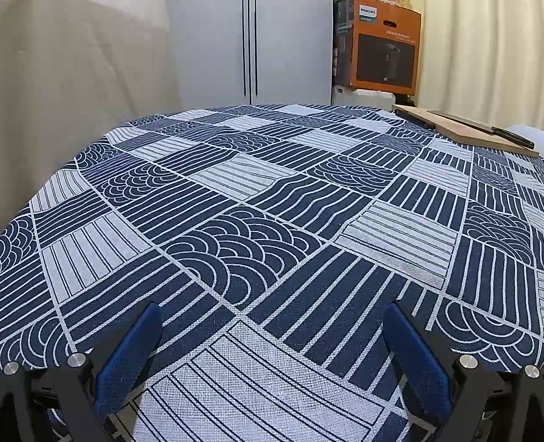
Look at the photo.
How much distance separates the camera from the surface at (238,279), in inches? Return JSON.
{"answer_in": 6}
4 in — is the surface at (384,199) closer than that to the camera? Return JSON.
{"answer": false}
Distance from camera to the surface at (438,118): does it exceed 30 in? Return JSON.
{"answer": false}
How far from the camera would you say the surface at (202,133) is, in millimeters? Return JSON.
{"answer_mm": 376}
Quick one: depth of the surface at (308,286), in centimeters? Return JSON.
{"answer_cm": 13}
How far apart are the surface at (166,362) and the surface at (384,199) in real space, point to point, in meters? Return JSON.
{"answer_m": 0.20}
